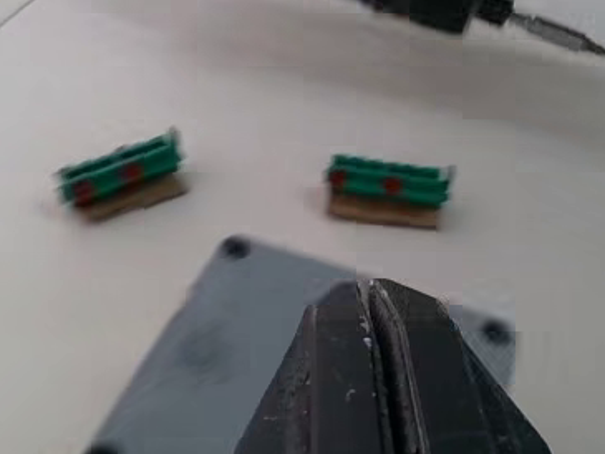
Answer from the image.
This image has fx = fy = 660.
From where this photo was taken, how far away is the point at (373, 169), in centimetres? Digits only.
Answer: 25.1
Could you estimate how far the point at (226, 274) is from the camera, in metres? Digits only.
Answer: 0.160
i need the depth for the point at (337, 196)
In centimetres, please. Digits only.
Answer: 25.6
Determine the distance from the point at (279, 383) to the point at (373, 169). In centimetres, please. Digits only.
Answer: 18.6
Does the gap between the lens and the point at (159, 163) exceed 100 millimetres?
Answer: yes
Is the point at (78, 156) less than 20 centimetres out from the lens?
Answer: no
